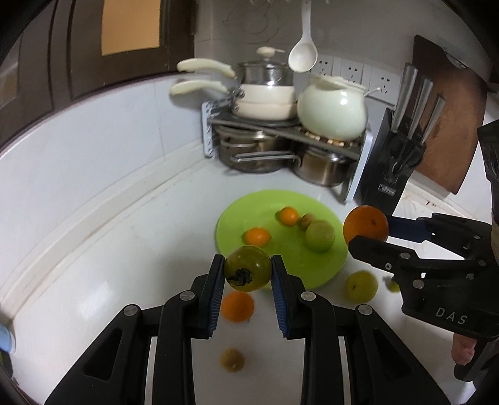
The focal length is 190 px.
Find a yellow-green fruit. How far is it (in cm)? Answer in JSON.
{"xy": [360, 286], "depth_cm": 20.5}
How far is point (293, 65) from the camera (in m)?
0.33
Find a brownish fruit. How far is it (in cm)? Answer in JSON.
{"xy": [232, 359], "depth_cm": 15.8}
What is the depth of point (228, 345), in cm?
18.7
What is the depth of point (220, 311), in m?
0.22
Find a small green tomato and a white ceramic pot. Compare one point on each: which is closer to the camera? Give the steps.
Small green tomato: pixel (247, 267), depth ~ 10.4 cm
White ceramic pot: pixel (332, 111), depth ~ 28.8 cm
Compare the depths: 10.4 < 28.8
Closer to the camera: small green tomato
